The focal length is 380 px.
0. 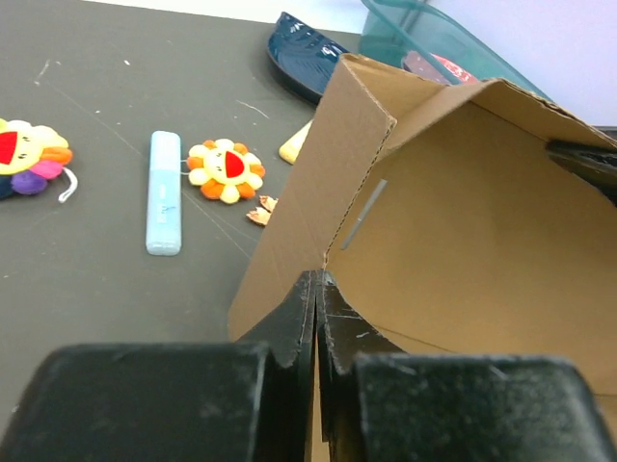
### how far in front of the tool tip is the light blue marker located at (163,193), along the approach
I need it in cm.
about 12.2 cm

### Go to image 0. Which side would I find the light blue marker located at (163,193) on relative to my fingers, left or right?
left

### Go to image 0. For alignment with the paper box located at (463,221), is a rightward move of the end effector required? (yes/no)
yes

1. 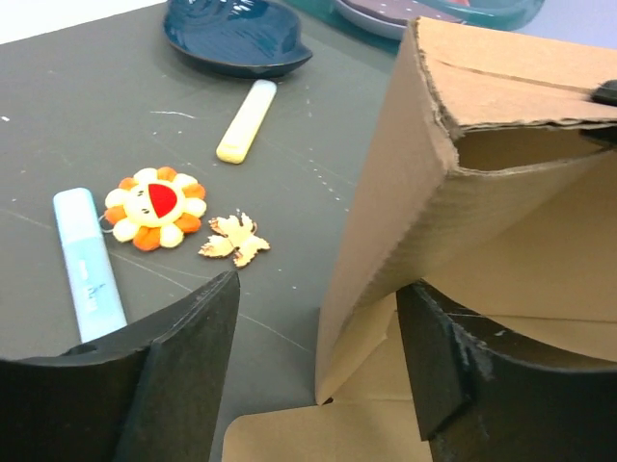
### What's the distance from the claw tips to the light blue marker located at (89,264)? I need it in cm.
about 15.8 cm

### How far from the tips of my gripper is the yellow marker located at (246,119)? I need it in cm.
about 23.1 cm

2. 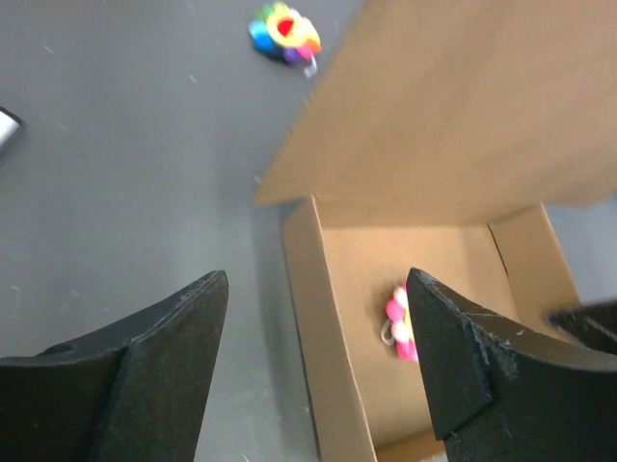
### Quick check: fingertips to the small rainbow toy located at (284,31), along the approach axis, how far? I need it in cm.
about 30.8 cm

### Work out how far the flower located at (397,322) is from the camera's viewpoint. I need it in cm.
about 30.7 cm

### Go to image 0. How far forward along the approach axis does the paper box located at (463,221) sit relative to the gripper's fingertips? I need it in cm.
about 8.1 cm

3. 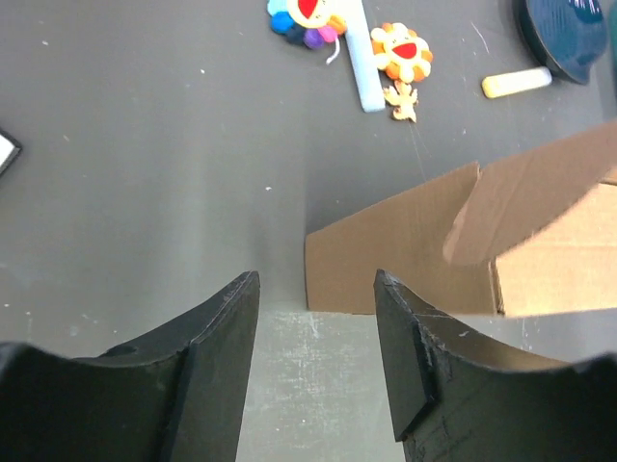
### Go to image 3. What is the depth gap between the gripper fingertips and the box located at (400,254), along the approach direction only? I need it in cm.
about 3.9 cm

